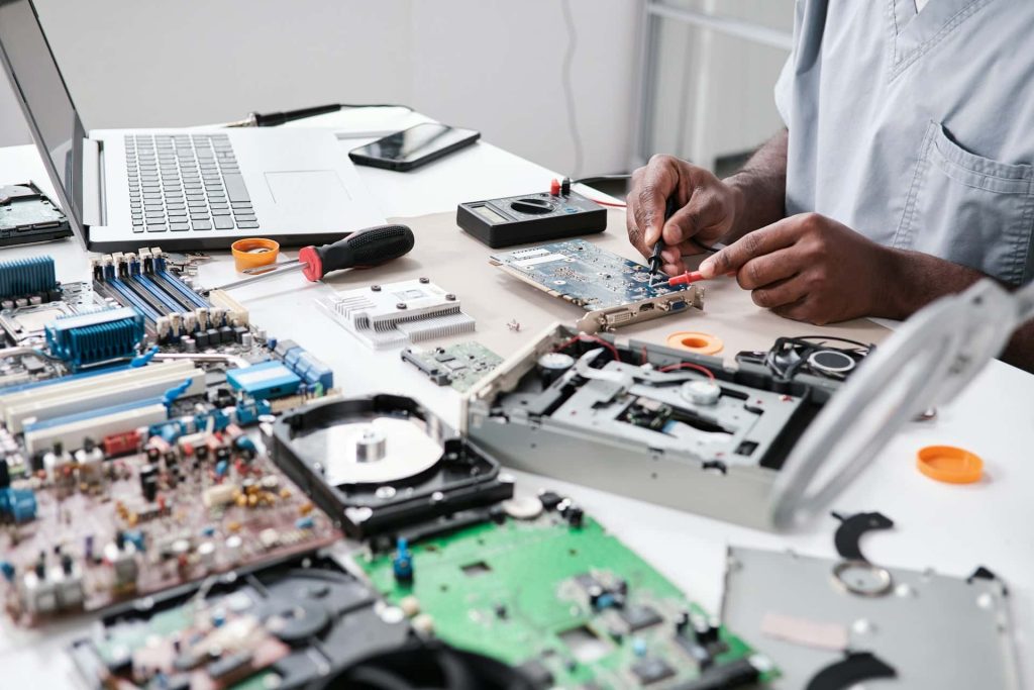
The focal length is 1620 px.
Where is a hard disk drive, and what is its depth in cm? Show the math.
Location: (383, 464)
Edges: (273, 442), (511, 488)
Span in pixels = √((511 - 273)² + (488 - 442)²) = 242 px
True span ≈ 12.8 cm
Depth = focal length × true span / span in pixels = 1620 × 12.8 / 242 = 85.7 cm
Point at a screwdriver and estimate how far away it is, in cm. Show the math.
Location: (339, 255)
Edges: (203, 292), (412, 235)
Span in pixels = √((412 - 203)² + (292 - 235)²) = 217 px
True span ≈ 14.7 cm
Depth = focal length × true span / span in pixels = 1620 × 14.7 / 217 = 109.7 cm
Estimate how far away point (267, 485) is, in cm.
84.4
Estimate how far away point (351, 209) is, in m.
1.18
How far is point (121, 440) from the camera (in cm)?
86.7
